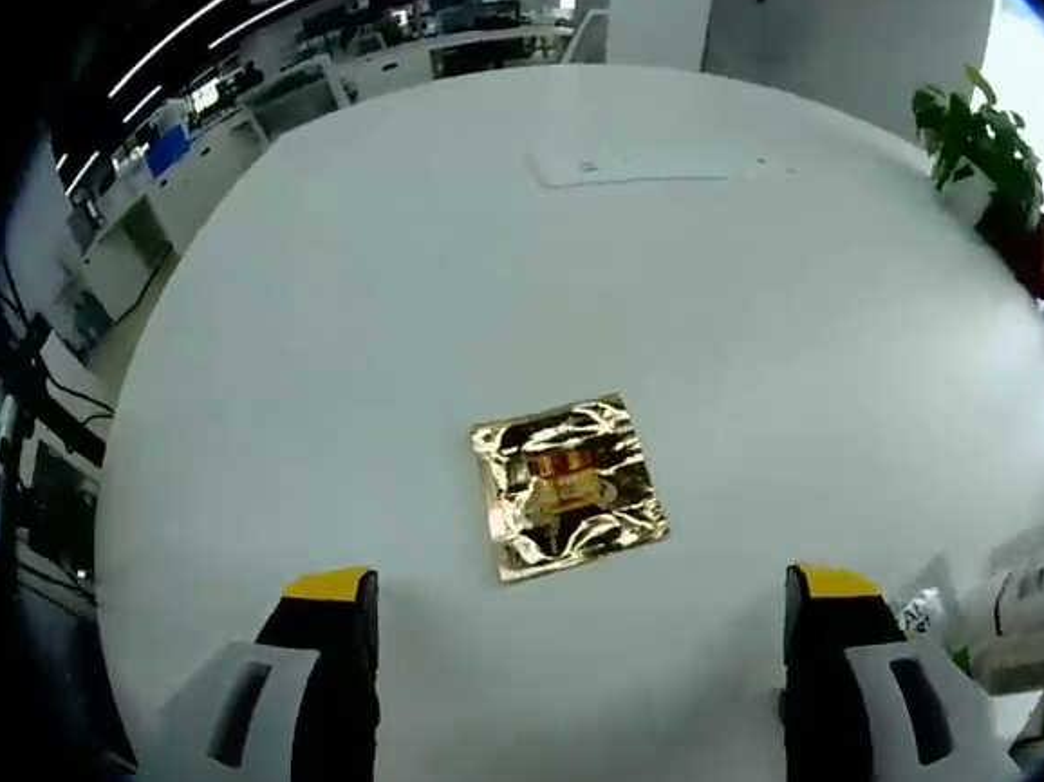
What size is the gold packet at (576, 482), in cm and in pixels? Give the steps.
Physical size ≈ 6.2 cm
Opposite edges: (487, 505), (645, 465)
Apparent size = √((645 - 487)² + (505 - 465)²) = 163 px
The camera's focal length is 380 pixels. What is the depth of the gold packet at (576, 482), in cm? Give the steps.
Distance = focal length · physical size / apparent size = 380 · 6.2 / 163 = 14.5 cm
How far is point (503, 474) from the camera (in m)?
0.144
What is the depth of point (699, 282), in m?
0.202
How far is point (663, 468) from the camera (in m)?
0.147
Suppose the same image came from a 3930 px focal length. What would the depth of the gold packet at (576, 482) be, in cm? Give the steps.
Distance = focal length · physical size / apparent size = 3930 · 6.2 / 163 = 149.5 cm
